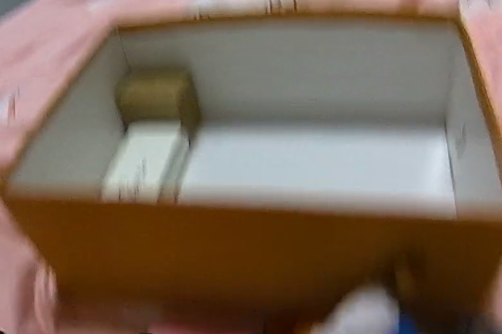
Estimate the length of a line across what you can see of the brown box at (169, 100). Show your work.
True span: about 8.1 cm
Edges: (114, 90), (201, 107)
Span in pixels = sqrt((201 - 114)^2 + (107 - 90)^2) = 89 px
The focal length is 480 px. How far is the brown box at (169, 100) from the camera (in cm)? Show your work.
Distance from the camera = focal length * true span / span in pixels = 480 * 8.1 / 89 = 43.7 cm
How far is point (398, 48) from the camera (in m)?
0.34
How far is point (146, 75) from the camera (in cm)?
42.9
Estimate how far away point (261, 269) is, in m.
0.26
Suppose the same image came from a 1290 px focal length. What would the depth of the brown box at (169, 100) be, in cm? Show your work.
Distance from the camera = focal length * true span / span in pixels = 1290 * 8.1 / 89 = 117.4 cm
